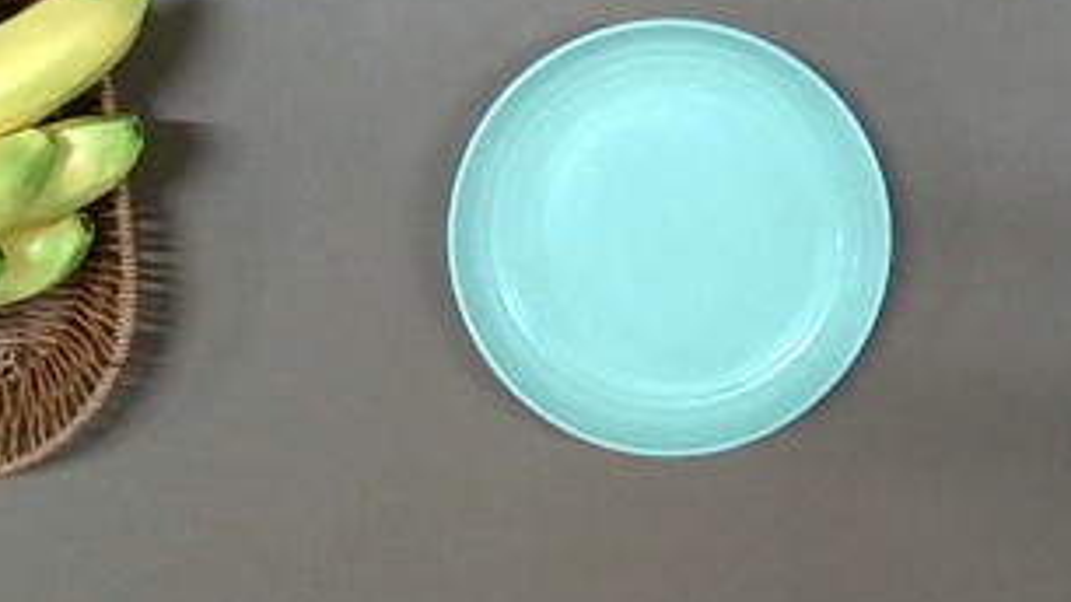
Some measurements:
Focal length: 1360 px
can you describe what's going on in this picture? it's a view from above of a plain surface with an empty, round, pale turquoise plate on it. at the left edge there's part of a brown woven basket holding some yellow and green bananas.
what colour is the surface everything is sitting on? a brownish grey
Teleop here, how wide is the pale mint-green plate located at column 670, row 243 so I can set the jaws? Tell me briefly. The pale mint-green plate located at column 670, row 243: about 200 millimeters.
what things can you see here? a plate, a woven basket and some bananas.
